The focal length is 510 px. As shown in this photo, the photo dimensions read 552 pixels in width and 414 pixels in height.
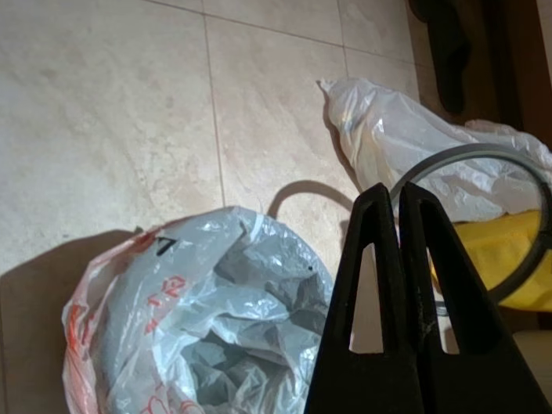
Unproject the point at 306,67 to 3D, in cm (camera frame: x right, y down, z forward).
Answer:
(6.0, -26.5, 98.0)

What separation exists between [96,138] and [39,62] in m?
0.12

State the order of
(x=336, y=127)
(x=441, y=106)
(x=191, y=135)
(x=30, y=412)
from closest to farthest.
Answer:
(x=30, y=412)
(x=191, y=135)
(x=336, y=127)
(x=441, y=106)

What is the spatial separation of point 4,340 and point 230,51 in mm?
552

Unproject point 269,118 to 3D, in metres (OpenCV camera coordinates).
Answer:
(-0.008, -0.154, 0.910)

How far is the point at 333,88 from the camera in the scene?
38.56 inches

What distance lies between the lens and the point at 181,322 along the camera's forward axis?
1.961 feet

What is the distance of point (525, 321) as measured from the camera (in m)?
1.05

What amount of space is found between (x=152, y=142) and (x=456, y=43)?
76.0 cm

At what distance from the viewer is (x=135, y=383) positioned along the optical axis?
43.4 centimetres

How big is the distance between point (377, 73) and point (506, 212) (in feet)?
1.39

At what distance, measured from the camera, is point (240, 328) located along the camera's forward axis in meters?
0.61

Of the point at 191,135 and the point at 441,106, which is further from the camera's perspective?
the point at 441,106

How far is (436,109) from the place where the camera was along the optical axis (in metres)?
1.16

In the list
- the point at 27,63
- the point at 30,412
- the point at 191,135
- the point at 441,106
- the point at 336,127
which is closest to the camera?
the point at 30,412

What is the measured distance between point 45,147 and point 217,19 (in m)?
0.36

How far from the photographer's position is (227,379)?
58.6 centimetres

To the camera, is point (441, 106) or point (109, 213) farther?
point (441, 106)

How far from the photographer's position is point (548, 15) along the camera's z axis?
827 millimetres

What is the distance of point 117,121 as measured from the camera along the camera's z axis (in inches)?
30.38

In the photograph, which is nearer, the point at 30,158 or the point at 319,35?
the point at 30,158

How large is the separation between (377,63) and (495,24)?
0.47m

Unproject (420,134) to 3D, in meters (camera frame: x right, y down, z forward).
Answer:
(0.259, -0.131, 0.893)
